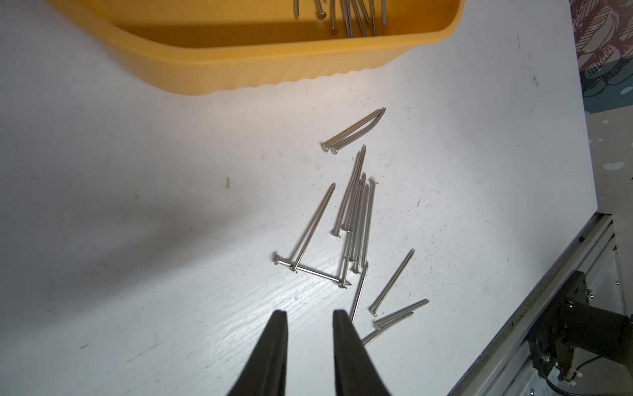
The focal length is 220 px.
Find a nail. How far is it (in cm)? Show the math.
Pixel: (374, 306)
Edge pixels: (371, 313), (411, 249)
Size in the image = √((411 − 371)² + (313 − 249)²) = 75 px
True size ≈ 7.2 cm
Depth = focal length × true size ÷ size in the image = 220 × 7.2 ÷ 75 = 21.1 cm
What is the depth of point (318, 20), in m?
0.182
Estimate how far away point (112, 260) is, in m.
0.125
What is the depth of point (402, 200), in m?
0.223
